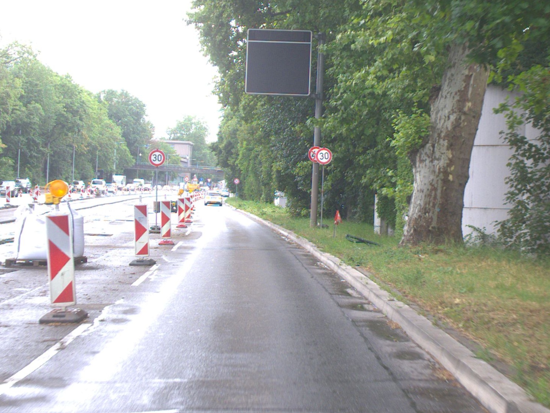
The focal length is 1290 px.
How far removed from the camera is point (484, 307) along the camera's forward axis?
1498 centimetres

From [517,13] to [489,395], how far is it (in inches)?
165

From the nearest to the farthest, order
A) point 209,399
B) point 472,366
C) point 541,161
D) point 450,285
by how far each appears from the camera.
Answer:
1. point 209,399
2. point 472,366
3. point 450,285
4. point 541,161

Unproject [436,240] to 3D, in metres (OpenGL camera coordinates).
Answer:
(3.31, -0.70, -26.42)

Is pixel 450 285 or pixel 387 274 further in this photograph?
pixel 387 274

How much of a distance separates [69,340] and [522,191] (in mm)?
15524

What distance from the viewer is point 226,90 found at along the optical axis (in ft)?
224

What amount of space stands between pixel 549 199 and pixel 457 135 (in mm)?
2311

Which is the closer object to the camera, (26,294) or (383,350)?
(383,350)

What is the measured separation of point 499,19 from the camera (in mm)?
12179

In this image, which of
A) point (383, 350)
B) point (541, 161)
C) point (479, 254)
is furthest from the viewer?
point (541, 161)

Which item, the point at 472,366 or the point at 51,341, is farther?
the point at 51,341

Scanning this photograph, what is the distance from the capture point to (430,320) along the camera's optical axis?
13.9 m

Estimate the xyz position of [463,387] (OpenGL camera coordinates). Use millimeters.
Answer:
(1467, -1400, -10035)

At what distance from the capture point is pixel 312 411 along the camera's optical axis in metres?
8.96

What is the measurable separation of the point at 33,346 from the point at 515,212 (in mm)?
20039

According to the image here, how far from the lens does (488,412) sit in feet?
29.5

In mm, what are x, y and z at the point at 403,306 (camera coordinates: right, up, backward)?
(1540, -1197, -15473)

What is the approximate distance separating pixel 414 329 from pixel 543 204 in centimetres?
1381

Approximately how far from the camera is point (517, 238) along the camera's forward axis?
88.6 feet

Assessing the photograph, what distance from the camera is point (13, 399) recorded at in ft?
30.5

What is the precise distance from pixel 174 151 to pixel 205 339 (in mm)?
33271

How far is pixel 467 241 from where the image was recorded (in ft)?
85.4
